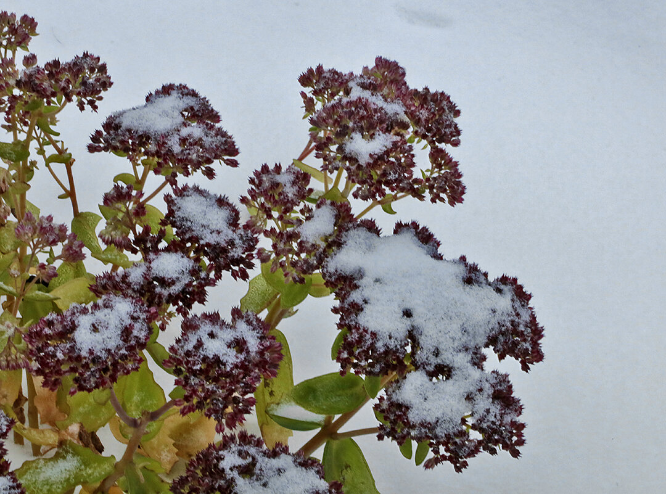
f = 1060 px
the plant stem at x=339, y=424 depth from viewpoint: 0.38 metres.
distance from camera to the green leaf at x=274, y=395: 0.39 metres.
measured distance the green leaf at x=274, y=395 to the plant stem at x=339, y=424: 0.03 metres.
